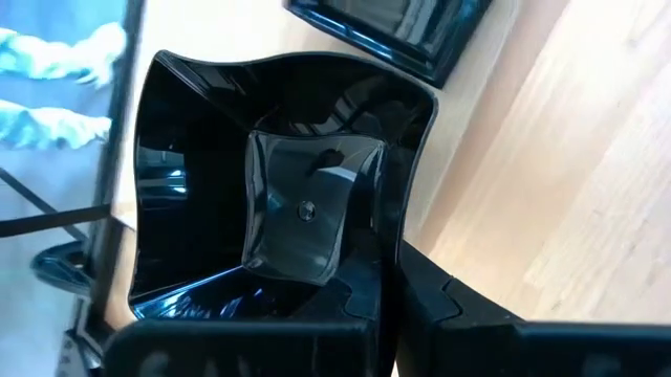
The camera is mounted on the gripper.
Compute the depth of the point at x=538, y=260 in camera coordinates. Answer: roughly 15.9 cm
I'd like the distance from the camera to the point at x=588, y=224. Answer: roughly 15.2 cm
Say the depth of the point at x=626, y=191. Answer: roughly 14.7 cm
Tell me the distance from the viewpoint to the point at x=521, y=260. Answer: roughly 16.2 cm
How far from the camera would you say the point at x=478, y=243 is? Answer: roughly 16.9 cm
